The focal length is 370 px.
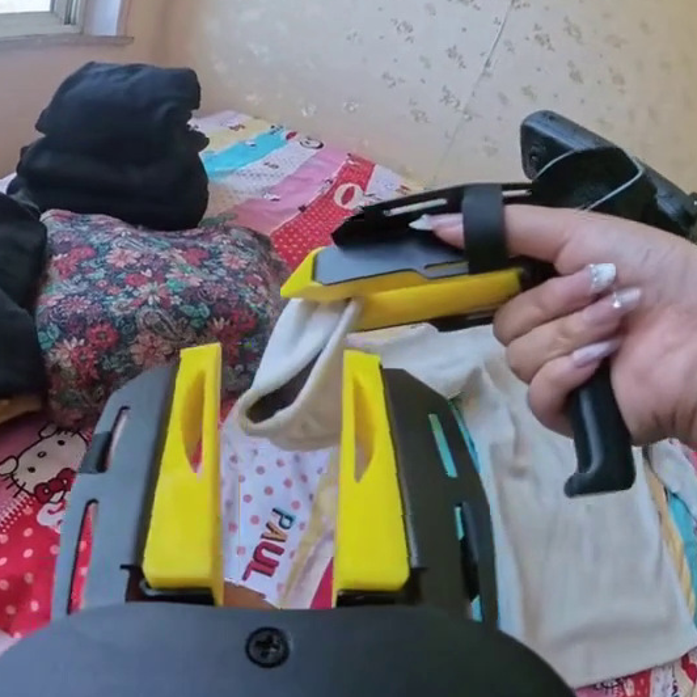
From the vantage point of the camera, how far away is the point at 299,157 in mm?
1240

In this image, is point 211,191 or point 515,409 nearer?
point 515,409

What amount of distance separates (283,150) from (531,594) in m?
1.42

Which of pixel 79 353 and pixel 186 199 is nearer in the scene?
pixel 79 353

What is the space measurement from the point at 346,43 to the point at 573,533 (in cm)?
173.8

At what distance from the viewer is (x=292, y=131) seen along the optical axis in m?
1.46

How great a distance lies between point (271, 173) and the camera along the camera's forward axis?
1036mm

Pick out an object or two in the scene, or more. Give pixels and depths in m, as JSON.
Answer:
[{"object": "floral-print cushion", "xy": [155, 300], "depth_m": 0.352}, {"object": "patchwork cartoon bedspread", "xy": [46, 519], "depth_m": 0.223}]

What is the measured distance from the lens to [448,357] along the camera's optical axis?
61.7 centimetres

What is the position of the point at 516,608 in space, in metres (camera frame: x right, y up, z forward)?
(0.196, -0.276, 0.328)

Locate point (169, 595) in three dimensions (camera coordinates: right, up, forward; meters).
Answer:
(-0.032, -0.047, 0.054)

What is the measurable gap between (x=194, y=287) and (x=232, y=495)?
232 mm

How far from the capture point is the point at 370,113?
4.613ft

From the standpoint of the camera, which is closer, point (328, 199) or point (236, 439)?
point (236, 439)

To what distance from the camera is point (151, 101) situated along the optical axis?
492mm

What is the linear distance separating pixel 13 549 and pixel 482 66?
72.51 inches

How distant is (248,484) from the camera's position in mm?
345

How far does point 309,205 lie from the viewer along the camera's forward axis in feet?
3.09
